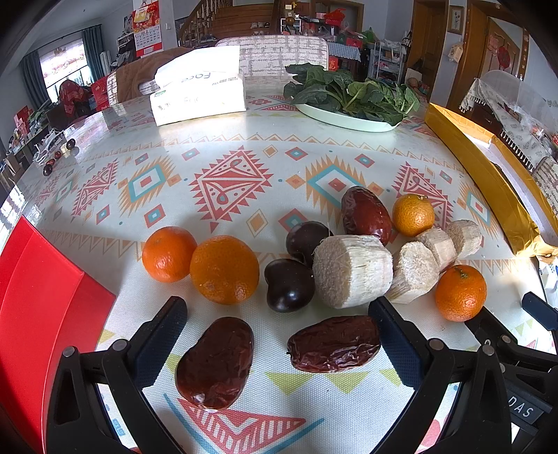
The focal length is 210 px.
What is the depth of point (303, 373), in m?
0.092
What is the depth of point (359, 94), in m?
0.213
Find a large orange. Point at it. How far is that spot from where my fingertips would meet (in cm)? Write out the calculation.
Where the fingertips would meet: at (278, 291), depth ≈ 13.1 cm
Large orange: at (223, 267), depth ≈ 9.3 cm
Ahead = object depth - fingertip depth = 9.3 - 13.1 = -3.8 cm
Right of the fingertips ≈ -2.4 cm
Down from the fingertips ≈ -2.1 cm
Straight-line distance = √(ahead² + right² + down²) = √((-3.8)² + (-2.4)² + (-2.1)²) = 5.0 cm
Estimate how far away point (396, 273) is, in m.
0.102
